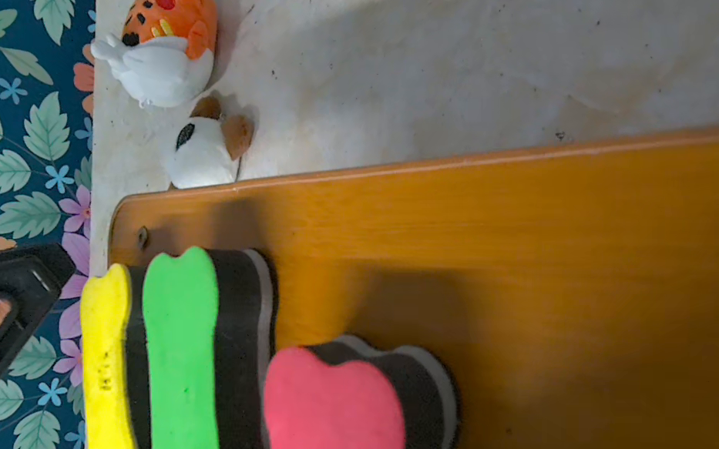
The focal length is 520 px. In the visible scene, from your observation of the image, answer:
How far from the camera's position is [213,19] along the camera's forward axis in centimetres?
42.5

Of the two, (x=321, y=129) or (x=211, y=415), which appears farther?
(x=321, y=129)

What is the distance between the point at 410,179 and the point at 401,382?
4.2 centimetres

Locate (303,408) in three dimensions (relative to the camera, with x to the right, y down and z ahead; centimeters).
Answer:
(-1.1, 3.5, 10.2)

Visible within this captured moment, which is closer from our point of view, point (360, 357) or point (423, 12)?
point (360, 357)

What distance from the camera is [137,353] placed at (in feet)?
0.525

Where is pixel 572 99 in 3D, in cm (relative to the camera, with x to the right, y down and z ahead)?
(9.7, -5.2, 24.1)

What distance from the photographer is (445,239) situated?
0.107m

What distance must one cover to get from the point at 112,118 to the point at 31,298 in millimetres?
447

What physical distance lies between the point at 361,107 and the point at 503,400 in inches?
10.05

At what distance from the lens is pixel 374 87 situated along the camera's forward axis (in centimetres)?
32.4

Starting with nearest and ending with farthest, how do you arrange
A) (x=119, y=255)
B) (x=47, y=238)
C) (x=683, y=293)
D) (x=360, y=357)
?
(x=683, y=293), (x=360, y=357), (x=119, y=255), (x=47, y=238)

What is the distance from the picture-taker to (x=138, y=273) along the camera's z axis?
16.7 cm

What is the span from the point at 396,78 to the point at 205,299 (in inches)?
8.41

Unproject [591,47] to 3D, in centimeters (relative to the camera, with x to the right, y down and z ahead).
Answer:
(10.4, -7.2, 23.7)

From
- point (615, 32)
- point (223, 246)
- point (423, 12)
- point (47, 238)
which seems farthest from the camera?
point (47, 238)

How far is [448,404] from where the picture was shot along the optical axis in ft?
0.322

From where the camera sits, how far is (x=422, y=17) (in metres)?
0.303

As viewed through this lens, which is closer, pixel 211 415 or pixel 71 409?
pixel 211 415

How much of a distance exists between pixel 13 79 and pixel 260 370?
0.671 m

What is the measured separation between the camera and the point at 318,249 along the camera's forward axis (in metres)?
0.132

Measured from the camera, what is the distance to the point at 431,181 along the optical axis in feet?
0.362

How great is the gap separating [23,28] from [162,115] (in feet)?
0.980
